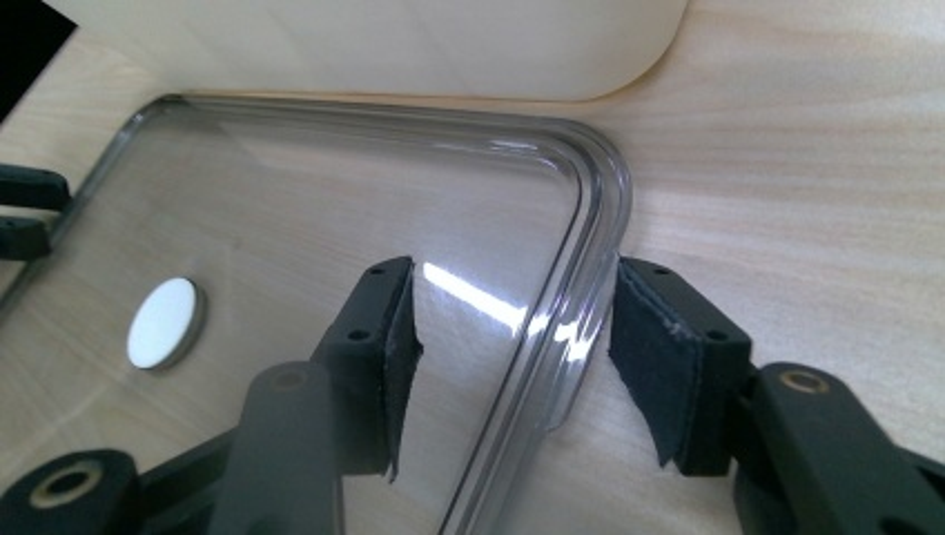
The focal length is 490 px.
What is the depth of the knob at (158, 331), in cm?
18.1
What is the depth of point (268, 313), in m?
0.164
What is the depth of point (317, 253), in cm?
16.6
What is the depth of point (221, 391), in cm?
15.9
